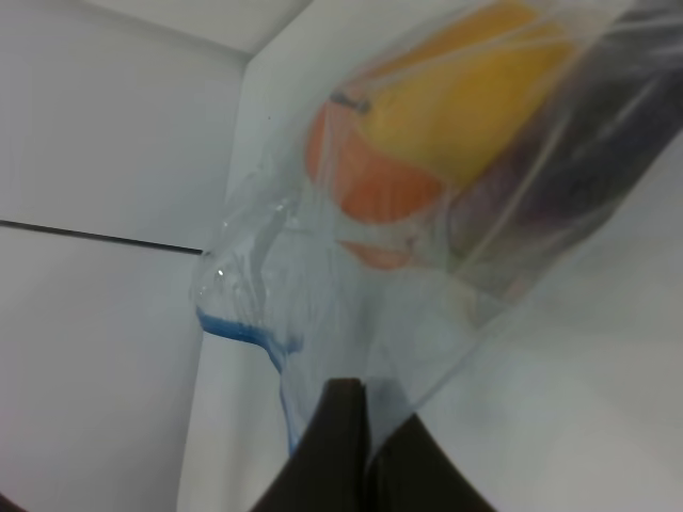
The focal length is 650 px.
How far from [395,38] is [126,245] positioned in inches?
15.97

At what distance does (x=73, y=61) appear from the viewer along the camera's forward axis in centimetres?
65.4

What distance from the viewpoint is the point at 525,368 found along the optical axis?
0.250m

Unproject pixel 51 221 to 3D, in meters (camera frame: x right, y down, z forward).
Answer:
(-0.291, -0.036, 0.653)

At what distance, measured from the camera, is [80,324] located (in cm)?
66.9

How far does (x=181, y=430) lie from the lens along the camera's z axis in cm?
72.2

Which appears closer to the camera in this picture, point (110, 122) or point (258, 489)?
point (258, 489)

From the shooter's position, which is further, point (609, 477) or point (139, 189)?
point (139, 189)

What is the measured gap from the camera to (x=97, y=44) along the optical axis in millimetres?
664

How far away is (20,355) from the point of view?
2.121 ft

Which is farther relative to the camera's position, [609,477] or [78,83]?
[78,83]

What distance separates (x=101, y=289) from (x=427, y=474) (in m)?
0.647

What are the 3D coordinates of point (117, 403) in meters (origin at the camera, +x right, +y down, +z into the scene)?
(-0.238, 0.155, 0.690)

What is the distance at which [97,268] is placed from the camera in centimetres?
67.4

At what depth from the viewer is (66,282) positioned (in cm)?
66.2

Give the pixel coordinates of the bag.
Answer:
(321, 277)

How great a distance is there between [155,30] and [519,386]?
58.5 cm

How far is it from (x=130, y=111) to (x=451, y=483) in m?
0.667
